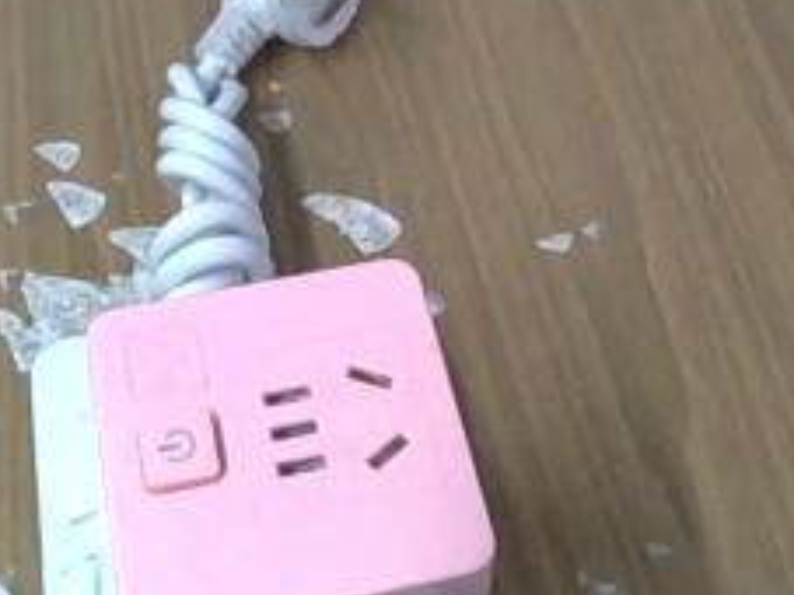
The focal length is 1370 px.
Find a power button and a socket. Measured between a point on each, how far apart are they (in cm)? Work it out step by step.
Power button: pixel (176, 449), depth ≈ 21.9 cm
Socket: pixel (295, 502), depth ≈ 21.6 cm
Gap across the image ≈ 2.1 cm
Depth gap = 21.9 - 21.6 = 0.3 cm
Straight-line distance = sqrt(gap across the image^2 + depth gap^2) = sqrt(2.1^2 + 0.3^2) = 2.1 cm
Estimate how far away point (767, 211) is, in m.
0.359
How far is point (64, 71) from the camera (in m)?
0.384
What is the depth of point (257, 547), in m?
0.212
